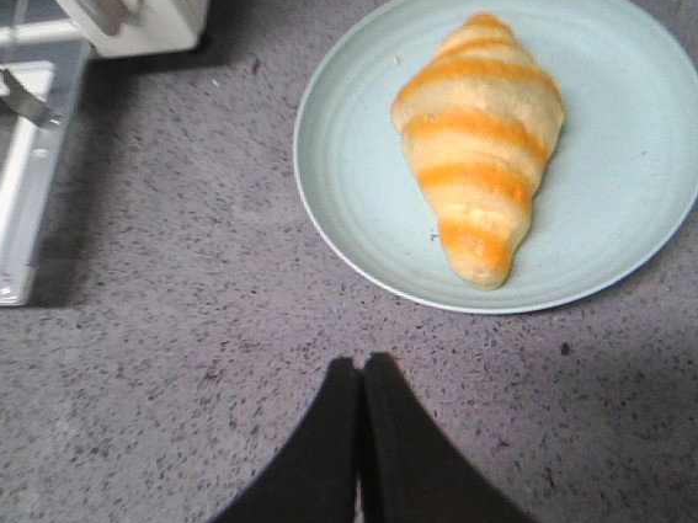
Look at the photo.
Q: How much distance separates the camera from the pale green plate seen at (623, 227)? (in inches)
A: Approximately 11 inches.
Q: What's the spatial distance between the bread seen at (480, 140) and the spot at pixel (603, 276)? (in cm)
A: The distance is about 8 centimetres.
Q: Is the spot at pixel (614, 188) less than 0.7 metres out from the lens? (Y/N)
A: Y
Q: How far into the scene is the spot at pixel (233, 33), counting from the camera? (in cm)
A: Approximately 39 centimetres.
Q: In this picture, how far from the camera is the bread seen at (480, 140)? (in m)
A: Depth: 0.27 metres.
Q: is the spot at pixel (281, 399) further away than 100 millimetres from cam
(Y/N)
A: Y
